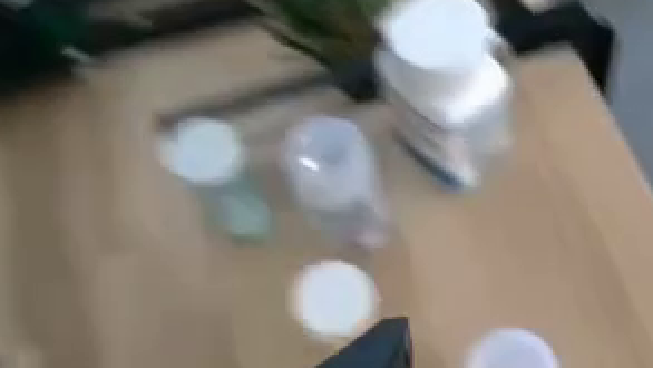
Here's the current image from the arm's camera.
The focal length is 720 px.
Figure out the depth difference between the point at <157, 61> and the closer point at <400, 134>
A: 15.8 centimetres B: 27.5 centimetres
B: 27.5 centimetres
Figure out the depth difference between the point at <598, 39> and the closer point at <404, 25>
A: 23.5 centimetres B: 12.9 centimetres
B: 12.9 centimetres
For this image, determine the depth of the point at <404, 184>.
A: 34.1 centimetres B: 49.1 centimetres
A: 34.1 centimetres
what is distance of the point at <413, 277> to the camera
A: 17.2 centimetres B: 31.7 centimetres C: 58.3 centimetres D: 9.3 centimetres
B: 31.7 centimetres
